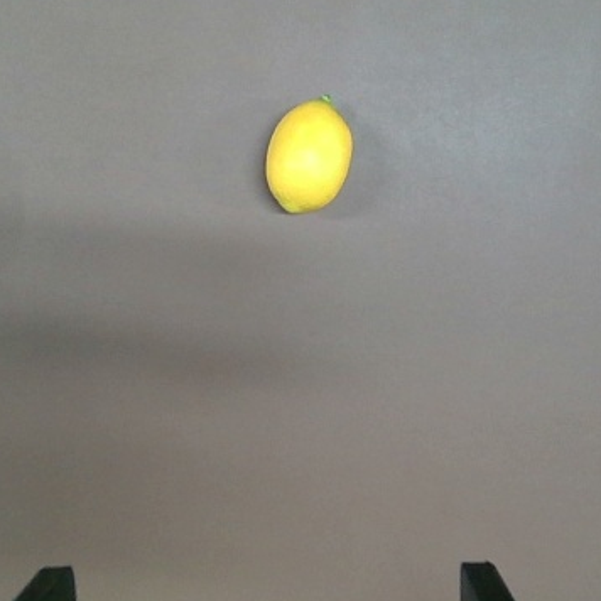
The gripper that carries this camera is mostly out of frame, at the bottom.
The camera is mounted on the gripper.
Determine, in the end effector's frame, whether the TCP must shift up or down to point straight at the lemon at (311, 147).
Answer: Up.
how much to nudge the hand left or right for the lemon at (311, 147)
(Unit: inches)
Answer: Right: 0.5 inches.
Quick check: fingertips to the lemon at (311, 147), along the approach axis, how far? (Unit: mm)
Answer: 351 millimetres.
